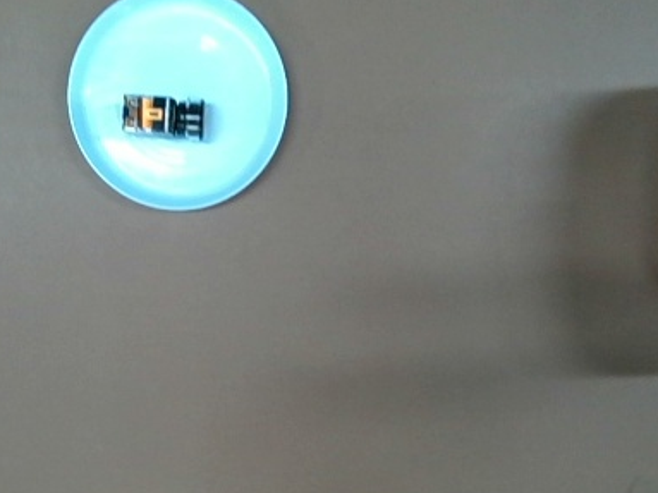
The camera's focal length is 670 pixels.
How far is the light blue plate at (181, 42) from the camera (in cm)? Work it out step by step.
Real span ≈ 18.7 cm
Edge pixels: (98, 18), (256, 175)
Span in pixels = √((256 - 98)² + (175 - 18)²) = 223 px
Depth = focal length × real span / span in pixels = 670 × 18.7 / 223 = 56.2 cm
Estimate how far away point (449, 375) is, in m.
0.613
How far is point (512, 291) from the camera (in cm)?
60.4
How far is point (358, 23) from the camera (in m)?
0.574
